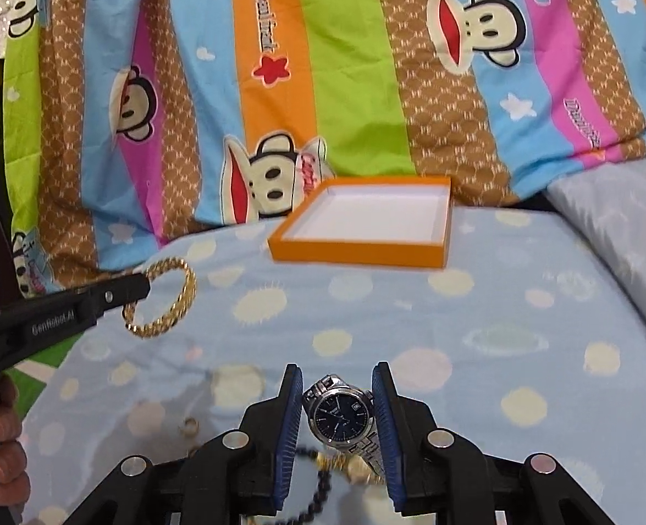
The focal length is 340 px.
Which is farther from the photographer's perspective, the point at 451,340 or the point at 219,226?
the point at 219,226

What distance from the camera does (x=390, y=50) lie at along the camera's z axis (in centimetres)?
51.1

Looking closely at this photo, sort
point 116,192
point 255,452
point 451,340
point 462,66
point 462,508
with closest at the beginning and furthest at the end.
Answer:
point 462,508 < point 255,452 < point 451,340 < point 462,66 < point 116,192

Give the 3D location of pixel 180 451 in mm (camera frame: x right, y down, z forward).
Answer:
(-113, 143, 219)

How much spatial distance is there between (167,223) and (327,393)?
0.633m

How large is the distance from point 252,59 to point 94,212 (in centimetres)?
43.3

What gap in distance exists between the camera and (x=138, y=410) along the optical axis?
0.260 metres

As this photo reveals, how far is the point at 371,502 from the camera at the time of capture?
164 mm

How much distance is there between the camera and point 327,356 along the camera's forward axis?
275 millimetres

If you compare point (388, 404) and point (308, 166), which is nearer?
point (388, 404)

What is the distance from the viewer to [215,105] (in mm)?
547

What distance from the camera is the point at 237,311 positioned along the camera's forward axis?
354 millimetres

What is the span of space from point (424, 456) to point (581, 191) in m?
0.460

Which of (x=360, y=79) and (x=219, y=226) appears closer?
(x=360, y=79)

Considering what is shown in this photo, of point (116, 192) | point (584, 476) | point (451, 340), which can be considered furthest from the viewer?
point (116, 192)

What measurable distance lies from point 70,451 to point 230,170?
1.649ft

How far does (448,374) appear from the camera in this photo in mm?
233

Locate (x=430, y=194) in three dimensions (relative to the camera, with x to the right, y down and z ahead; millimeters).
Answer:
(162, -106, 495)

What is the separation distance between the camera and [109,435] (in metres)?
0.238

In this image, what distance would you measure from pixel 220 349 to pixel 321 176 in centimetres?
35.8

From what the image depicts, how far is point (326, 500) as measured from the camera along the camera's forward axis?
0.559ft

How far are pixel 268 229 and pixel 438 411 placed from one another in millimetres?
368

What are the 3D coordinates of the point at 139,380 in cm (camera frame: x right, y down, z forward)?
(-18.6, 11.4, 29.2)
